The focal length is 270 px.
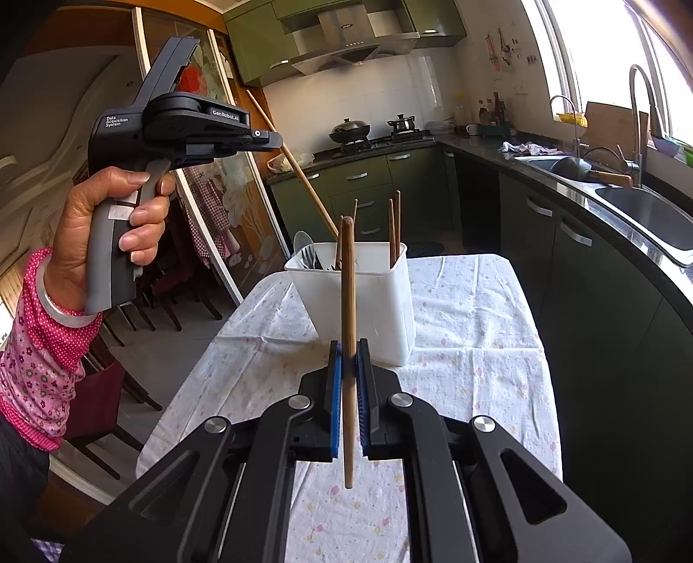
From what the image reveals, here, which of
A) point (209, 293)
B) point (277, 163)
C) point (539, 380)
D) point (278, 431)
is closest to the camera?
point (278, 431)

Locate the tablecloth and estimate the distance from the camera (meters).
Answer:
(468, 328), 0.366 meters

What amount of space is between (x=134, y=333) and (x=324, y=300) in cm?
293.6

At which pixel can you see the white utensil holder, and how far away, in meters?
(372, 303), 0.291 meters

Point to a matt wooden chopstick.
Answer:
(347,328)

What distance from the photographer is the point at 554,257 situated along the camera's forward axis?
59.3cm

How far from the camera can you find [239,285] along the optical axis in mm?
1382

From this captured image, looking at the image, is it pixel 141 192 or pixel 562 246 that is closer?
pixel 141 192

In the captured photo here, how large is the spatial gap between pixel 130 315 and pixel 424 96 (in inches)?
146.65

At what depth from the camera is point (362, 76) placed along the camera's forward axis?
1.749 meters

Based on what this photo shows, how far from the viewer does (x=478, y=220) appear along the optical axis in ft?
4.182

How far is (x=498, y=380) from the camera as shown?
0.920 ft

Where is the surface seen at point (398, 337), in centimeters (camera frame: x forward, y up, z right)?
(31.1, -6.1, 6.4)

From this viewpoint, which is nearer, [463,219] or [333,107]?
[463,219]

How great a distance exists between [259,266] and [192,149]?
1517 mm

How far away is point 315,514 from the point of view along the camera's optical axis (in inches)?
8.12

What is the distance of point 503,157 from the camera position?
861mm

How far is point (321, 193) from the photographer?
1.870 metres

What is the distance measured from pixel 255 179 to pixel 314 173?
0.426 meters

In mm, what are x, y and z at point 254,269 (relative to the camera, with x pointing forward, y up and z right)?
(1569, 101, -549)
